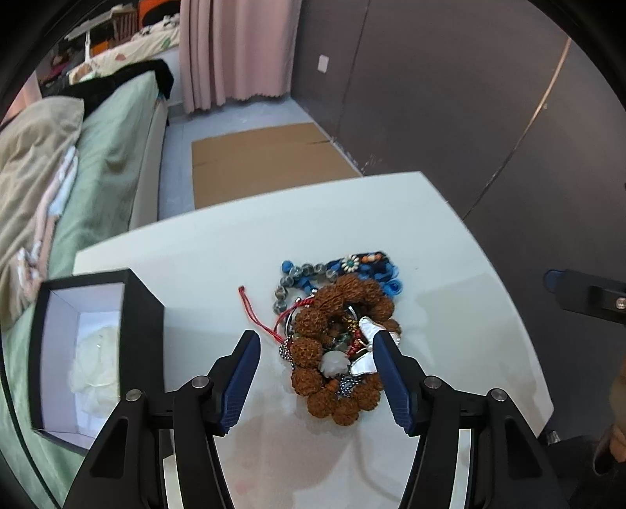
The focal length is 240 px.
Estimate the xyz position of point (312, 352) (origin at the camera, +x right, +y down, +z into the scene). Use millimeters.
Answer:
(-2, 46, 133)

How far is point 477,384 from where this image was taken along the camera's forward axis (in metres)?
0.158

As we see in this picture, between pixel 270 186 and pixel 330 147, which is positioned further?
pixel 330 147

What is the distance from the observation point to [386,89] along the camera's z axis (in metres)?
0.636

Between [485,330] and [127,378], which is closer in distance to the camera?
[127,378]

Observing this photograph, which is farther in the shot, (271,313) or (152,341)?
(271,313)

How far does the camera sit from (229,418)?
0.220 feet

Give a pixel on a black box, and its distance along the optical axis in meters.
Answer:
[145, 313], 0.126 meters

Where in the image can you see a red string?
(255, 320)

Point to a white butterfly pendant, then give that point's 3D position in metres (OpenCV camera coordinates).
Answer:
[366, 362], at (0.033, 0.059, 0.146)

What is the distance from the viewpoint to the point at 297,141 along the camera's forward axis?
1040 millimetres

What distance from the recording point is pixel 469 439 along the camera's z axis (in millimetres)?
132

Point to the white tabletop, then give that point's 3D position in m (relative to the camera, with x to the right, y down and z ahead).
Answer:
[219,243], at (-0.082, -0.025, 0.197)

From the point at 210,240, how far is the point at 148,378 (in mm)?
126

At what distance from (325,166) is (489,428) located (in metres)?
1.043

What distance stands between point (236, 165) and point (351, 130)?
1.694 feet

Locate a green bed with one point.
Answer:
(114, 157)

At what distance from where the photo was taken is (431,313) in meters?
0.189

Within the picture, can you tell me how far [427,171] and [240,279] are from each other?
2.258 feet

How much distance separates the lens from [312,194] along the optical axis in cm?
23.9

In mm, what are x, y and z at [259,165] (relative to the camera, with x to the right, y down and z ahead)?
(-229, -443, 919)

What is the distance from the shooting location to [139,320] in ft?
0.377
